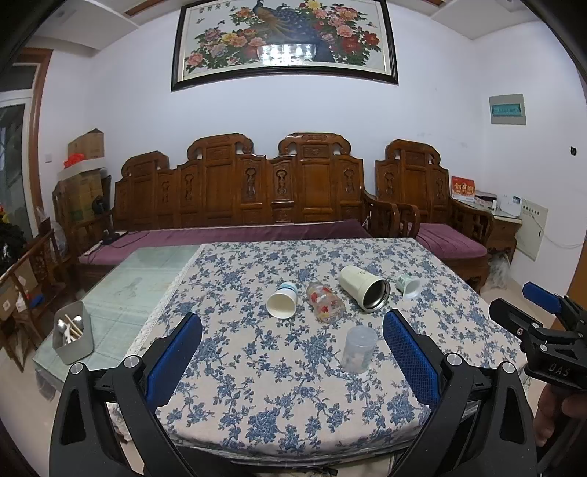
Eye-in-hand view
the carved wooden sofa located at [256, 191] camera depth - 156.6 cm
direct distance the white paper cup located at [281, 300]–the cream steel-lined mug located at [364, 288] - 19.6 cm
camera range to the blue-flowered tablecloth located at [256, 385] - 35.2 cm
the armchair located at [440, 205]/pixel [112, 327] farther from lens - the armchair located at [440, 205]
the cream steel-lined mug located at [364, 288] z distance from camera - 50.8 cm
the white paper cup located at [281, 300] depth - 51.7 cm
farther from viewpoint pixel [348, 417] vs pixel [208, 129] - pixel [208, 129]
